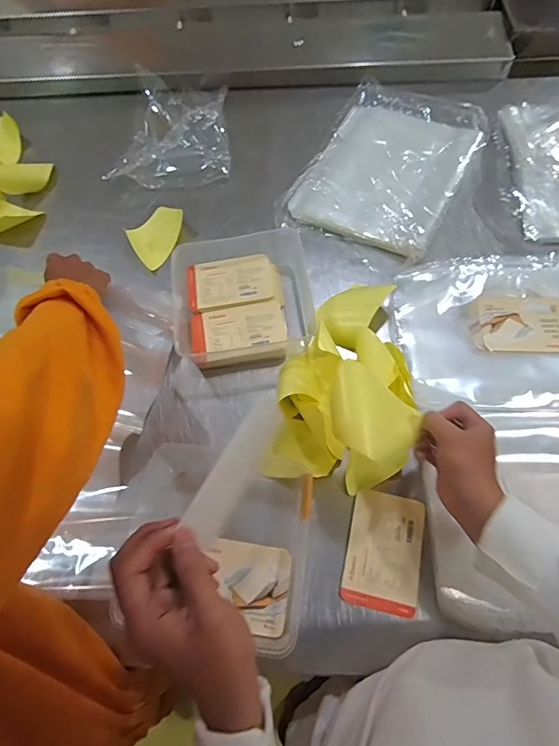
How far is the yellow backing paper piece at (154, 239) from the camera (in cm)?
71.5
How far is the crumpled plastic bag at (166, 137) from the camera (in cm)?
79.7
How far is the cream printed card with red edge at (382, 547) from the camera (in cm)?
50.4
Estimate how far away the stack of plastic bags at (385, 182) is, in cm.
71.8
